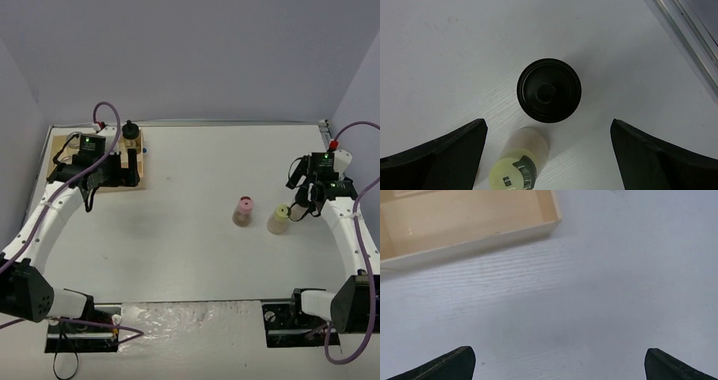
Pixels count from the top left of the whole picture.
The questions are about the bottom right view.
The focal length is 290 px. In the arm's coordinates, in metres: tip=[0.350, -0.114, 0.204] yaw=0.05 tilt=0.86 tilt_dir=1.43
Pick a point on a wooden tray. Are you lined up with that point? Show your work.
Wooden tray: at (551, 207)
Where the gripper would land if lowered vertically: (532, 327)
Gap right in the image ≈ 0.013 m
Gap up in the image ≈ 0.114 m
Image right, in the arm's axes = (cos(yaw), sin(yaw)) = (cos(0.05), sin(0.05)) = (0.999, 0.050)
Image up, in the arm's axes = (-sin(yaw), cos(yaw)) = (-0.050, 0.999)
Move = gap right × image right + gap up × image up = 0.013 × (0.999, 0.050) + 0.114 × (-0.050, 0.999) = (0.007, 0.115) m
Target = tip + move = (0.350, -0.114) + (0.007, 0.115) = (0.357, 0.001) m
Length of the move = √(0.007² + 0.115²) = 0.115 m
Lined up (within 0.02 m)? 0.115 ≥ 0.02, so no
